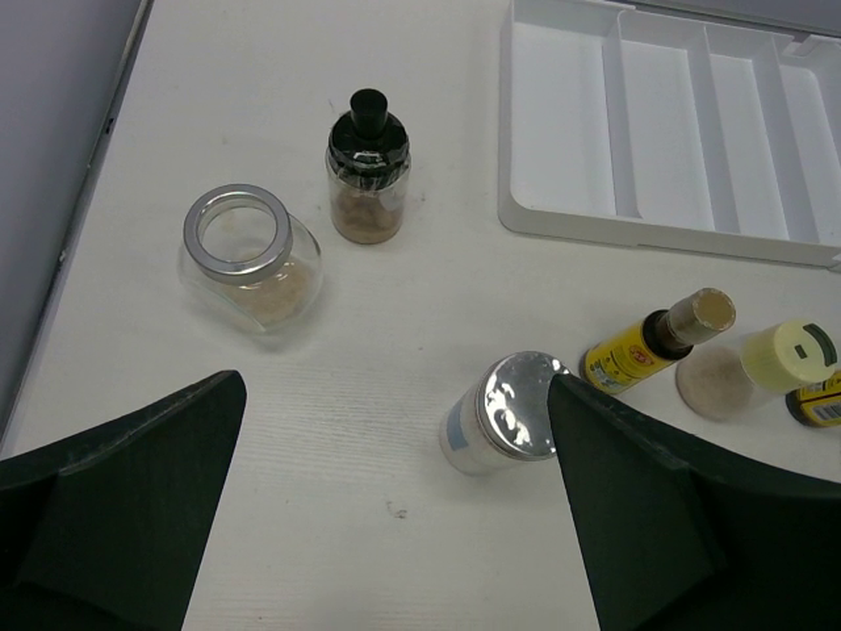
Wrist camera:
(1) What's the sideways correction so the jaws line up with the silver-lidded bottle at pixel (497, 427)?
Solution: right 1.9 inches
(2) would 3 inches of forward travel leave the gripper short of the silver-lidded bottle at pixel (497, 427)
Write 1 for yes and 0 for no.
Solution: 0
